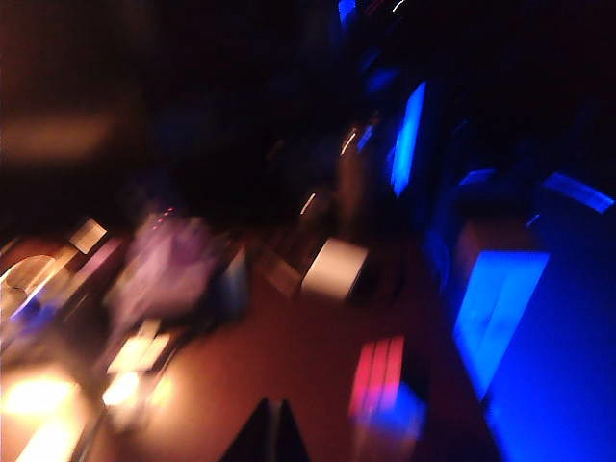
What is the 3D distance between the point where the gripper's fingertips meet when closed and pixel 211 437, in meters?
0.505

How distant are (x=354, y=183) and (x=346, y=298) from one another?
0.193 m

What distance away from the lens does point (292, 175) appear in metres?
0.854

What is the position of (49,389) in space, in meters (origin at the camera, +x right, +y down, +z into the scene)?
(-0.355, 0.209, 0.584)

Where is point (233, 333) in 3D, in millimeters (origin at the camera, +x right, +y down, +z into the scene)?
(-123, 150, 648)

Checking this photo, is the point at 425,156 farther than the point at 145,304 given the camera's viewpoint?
Yes

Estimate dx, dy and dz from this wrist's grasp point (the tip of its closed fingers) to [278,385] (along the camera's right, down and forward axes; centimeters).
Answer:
(-4.1, 16.7, 49.1)

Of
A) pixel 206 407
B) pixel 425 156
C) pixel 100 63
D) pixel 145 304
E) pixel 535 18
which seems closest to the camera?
pixel 206 407

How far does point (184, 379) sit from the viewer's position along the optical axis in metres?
0.594

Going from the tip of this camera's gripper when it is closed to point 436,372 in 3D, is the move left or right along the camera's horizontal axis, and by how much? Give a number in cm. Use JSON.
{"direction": "right", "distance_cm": 17.3}

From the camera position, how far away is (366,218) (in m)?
0.783

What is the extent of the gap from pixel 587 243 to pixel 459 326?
1320 mm

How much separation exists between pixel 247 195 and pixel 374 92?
383 mm

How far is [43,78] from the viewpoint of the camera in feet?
2.400

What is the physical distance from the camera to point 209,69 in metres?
0.906

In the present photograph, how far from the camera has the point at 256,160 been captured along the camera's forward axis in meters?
0.932

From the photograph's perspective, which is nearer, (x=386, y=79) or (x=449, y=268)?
(x=449, y=268)

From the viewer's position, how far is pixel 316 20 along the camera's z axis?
95.6 centimetres

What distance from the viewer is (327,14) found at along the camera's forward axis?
97.7cm

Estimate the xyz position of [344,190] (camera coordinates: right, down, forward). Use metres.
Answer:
(0.048, -0.072, 0.749)

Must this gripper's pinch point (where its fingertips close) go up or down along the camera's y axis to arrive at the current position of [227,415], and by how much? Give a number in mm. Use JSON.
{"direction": "down", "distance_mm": 195}

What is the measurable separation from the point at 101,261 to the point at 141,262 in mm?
97

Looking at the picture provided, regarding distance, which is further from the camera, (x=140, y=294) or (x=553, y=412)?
(x=553, y=412)

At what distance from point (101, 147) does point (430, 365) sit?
70.3 centimetres

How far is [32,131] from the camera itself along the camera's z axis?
762 millimetres

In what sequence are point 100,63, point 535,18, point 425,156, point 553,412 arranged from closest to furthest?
point 100,63 < point 425,156 < point 553,412 < point 535,18

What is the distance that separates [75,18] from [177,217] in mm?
363
